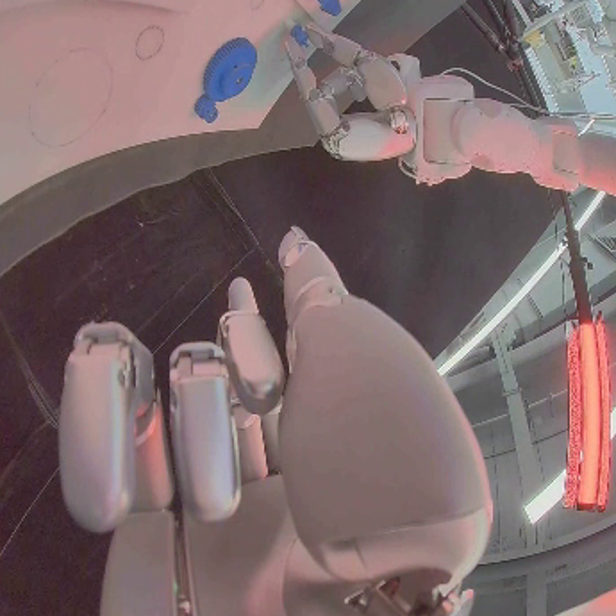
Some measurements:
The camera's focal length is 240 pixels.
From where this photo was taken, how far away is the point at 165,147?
23 cm
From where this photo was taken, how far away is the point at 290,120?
44 cm
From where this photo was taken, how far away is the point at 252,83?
25 cm
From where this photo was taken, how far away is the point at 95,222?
47 cm
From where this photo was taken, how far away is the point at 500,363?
218 cm
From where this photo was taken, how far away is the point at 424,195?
78 cm
